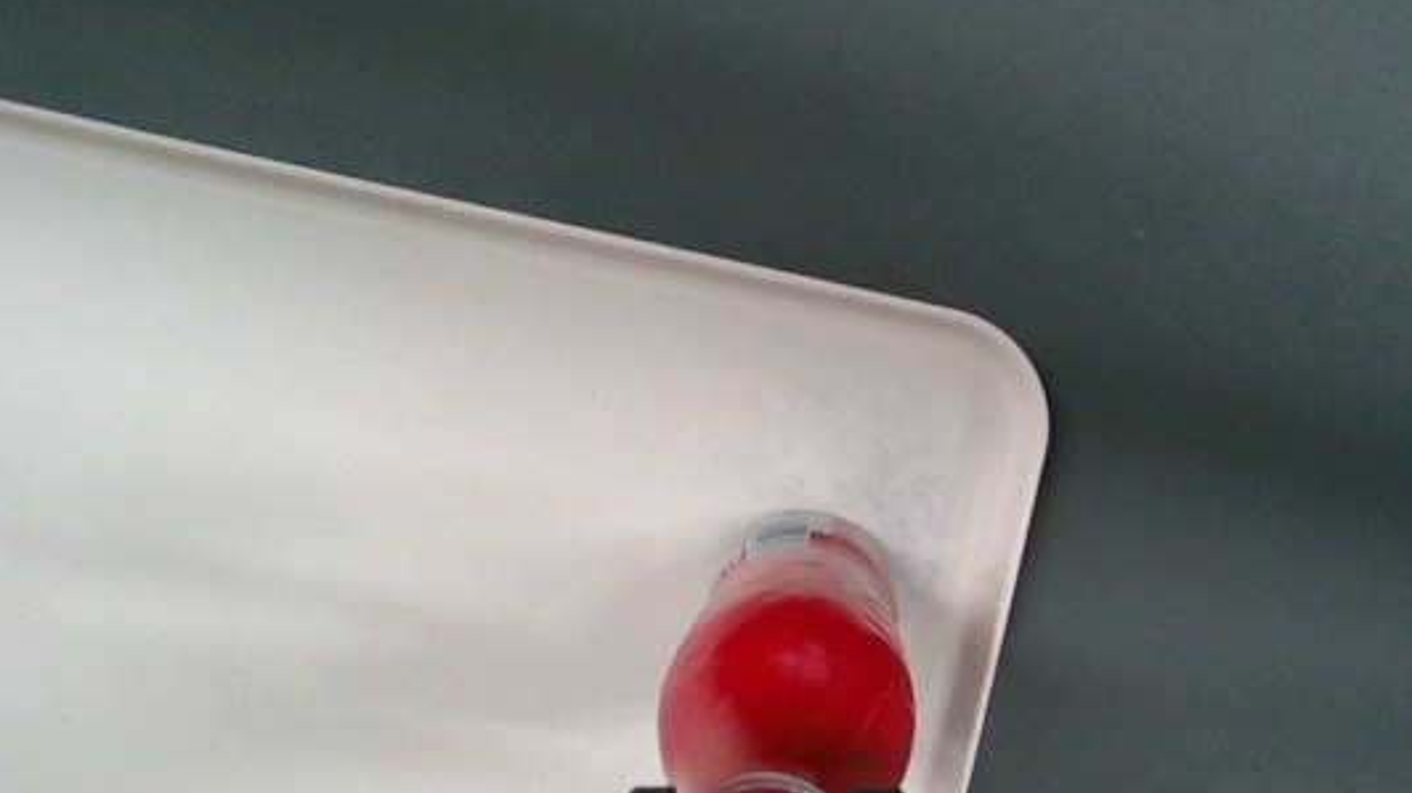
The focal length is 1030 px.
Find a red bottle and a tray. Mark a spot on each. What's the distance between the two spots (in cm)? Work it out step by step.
Red bottle: at (789, 706), depth ≈ 17.6 cm
Tray: at (359, 484), depth ≈ 31.3 cm
Offset in the image plane ≈ 14.2 cm
Depth offset = 31.3 - 17.6 = 13.7 cm
Straight-line distance = sqrt(offset in the image plane^2 + depth offset^2) = sqrt(14.2^2 + 13.7^2) = 19.7 cm
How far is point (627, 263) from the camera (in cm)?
31.1
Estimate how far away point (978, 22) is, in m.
0.309
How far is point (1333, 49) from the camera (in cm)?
31.0
